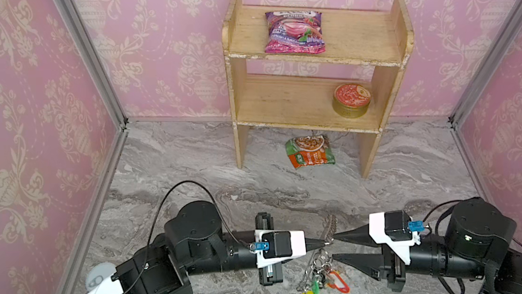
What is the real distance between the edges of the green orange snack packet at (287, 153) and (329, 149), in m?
0.139
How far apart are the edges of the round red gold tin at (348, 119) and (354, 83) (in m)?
0.103
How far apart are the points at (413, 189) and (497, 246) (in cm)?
64.6
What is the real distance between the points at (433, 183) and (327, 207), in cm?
34.4
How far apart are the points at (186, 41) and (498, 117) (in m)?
0.965
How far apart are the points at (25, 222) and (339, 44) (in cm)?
81.6
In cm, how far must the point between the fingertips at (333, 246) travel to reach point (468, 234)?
19.1
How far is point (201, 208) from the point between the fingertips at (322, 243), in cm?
20.1
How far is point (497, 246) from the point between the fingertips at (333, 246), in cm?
21.6
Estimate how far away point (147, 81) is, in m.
1.147
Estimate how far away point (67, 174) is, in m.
0.962
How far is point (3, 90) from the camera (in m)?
0.732
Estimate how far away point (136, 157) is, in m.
1.136
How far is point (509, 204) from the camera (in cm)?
100.2
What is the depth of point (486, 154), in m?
1.115
